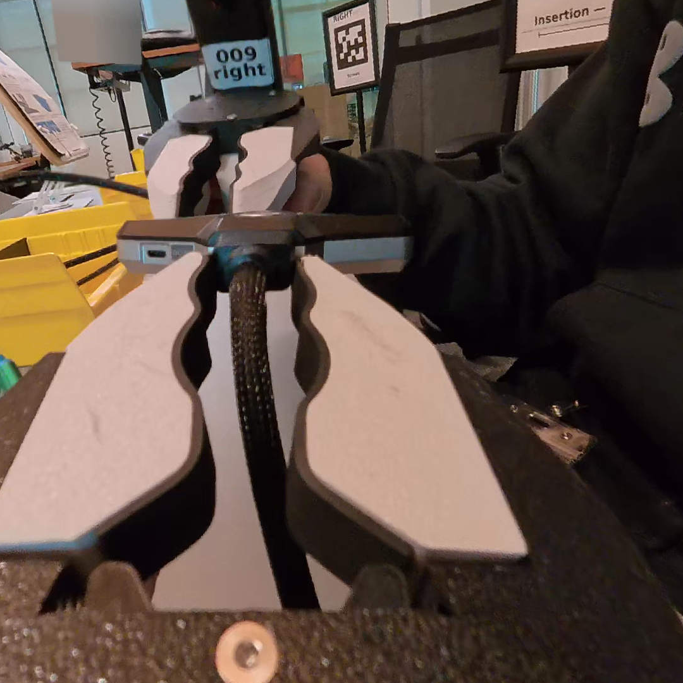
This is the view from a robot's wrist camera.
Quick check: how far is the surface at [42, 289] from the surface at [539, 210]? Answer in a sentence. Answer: The real-world distance between the surface at [42, 289] and the surface at [539, 210] is approximately 400 mm.
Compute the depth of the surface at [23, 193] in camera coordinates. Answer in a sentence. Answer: The surface at [23, 193] appears at a camera distance of 3975 mm.
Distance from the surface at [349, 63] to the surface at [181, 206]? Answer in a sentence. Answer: The distance separating the surface at [181, 206] and the surface at [349, 63] is roughly 2014 mm.
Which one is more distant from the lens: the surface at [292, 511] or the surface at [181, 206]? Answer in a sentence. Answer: Between the surface at [292, 511] and the surface at [181, 206], the greater distance from the camera belongs to the surface at [181, 206].
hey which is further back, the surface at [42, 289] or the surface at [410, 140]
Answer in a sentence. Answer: Between the surface at [410, 140] and the surface at [42, 289], the one that lies farther from the camera is the surface at [410, 140].
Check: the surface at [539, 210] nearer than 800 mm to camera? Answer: Yep
